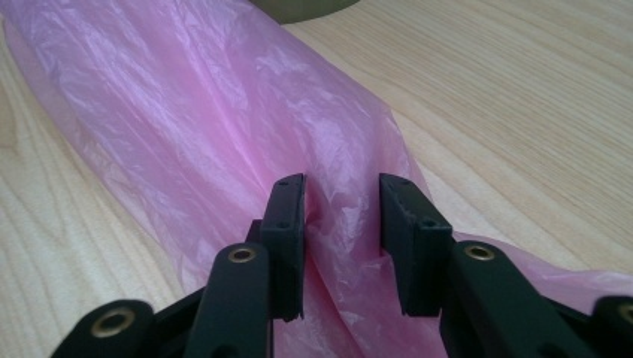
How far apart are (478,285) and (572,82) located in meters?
0.141

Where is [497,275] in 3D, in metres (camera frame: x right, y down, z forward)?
(0.034, 0.018, 0.061)

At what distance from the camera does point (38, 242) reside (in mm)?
109

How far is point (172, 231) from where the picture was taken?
0.094 meters

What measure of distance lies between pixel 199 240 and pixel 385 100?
96 millimetres

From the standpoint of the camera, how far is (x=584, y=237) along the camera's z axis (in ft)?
0.361

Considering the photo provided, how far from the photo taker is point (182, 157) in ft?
0.356

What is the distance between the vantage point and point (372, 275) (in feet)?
0.280

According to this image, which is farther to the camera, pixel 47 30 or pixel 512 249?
pixel 47 30

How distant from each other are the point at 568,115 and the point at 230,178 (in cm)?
14.2

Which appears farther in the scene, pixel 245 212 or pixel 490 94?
pixel 490 94

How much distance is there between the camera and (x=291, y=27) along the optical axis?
6.57 inches

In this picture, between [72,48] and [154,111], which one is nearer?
[154,111]

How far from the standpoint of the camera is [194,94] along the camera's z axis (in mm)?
129

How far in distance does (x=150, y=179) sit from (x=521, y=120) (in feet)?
0.480

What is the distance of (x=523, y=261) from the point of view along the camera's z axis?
0.096m

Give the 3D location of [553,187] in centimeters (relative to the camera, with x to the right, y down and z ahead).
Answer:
(8.9, 0.3, 12.0)

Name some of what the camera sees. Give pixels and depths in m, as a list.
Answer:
- pink plastic bag (224, 112): 0.123 m
